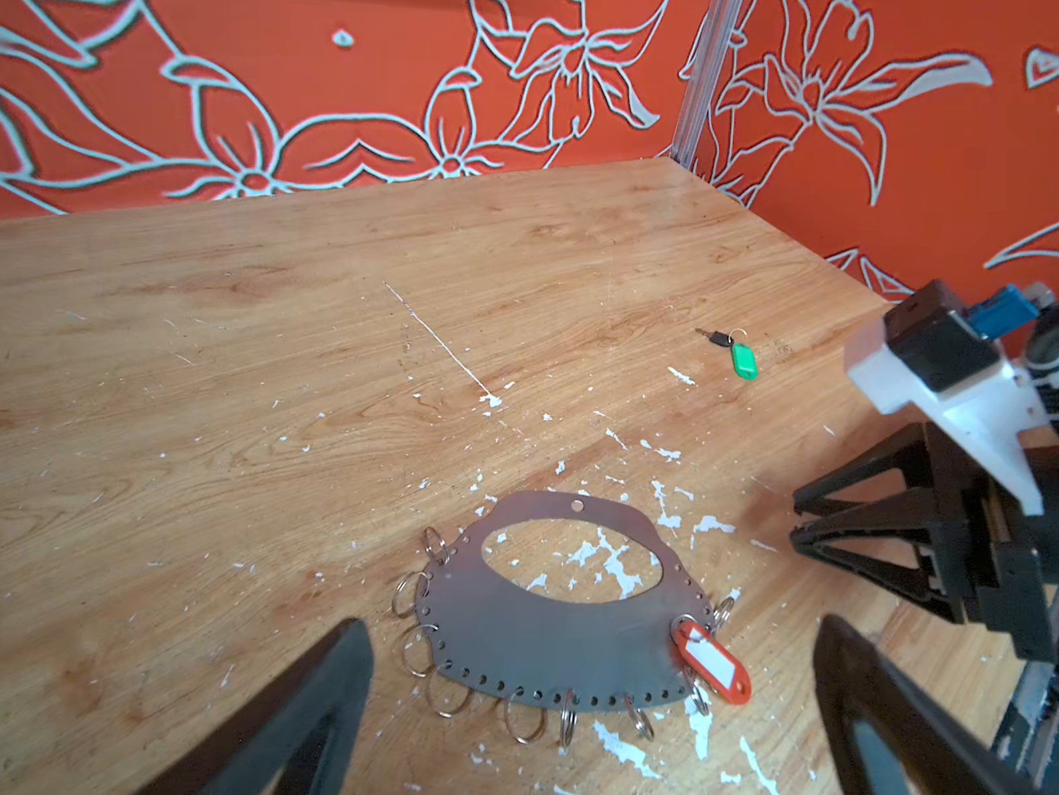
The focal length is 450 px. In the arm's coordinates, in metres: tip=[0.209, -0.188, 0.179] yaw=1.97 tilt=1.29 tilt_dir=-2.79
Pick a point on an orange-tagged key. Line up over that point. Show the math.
Orange-tagged key: at (702, 651)
Where the gripper would land: (522, 780)
Offset right in the picture: about 0.095 m
Offset up in the picture: about 0.055 m
Picture right, in the arm's axes = (cos(yaw), sin(yaw)) = (cos(1.97), sin(1.97)) = (-0.389, 0.921)
Picture up, in the arm's axes = (-sin(yaw), cos(yaw)) = (-0.921, -0.389)
Move = offset right * picture right + offset up * picture up = 0.095 * (-0.389, 0.921) + 0.055 * (-0.921, -0.389) = (-0.088, 0.066) m
New position = tip + move = (0.209, -0.188) + (-0.088, 0.066) = (0.121, -0.122) m
Distance to move = sqrt((-0.088)^2 + 0.066^2) = 0.110 m
Lined up before the move (within 0.02 m)? 0.110 >= 0.02, so no
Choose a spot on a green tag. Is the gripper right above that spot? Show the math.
Green tag: at (742, 355)
Where the gripper would land: (522, 780)
Offset right in the picture: about 0.187 m
Offset up in the picture: about 0.316 m
Picture right, in the arm's axes = (cos(yaw), sin(yaw)) = (cos(1.97), sin(1.97)) = (-0.389, 0.921)
Picture up, in the arm's axes = (-sin(yaw), cos(yaw)) = (-0.921, -0.389)
Move = offset right * picture right + offset up * picture up = 0.187 * (-0.389, 0.921) + 0.316 * (-0.921, -0.389) = (-0.364, 0.049) m
New position = tip + move = (0.209, -0.188) + (-0.364, 0.049) = (-0.155, -0.139) m
Distance to move = sqrt((-0.364)^2 + 0.049^2) = 0.367 m
Lined up (within 0.02 m)? 0.367 >= 0.02, so no
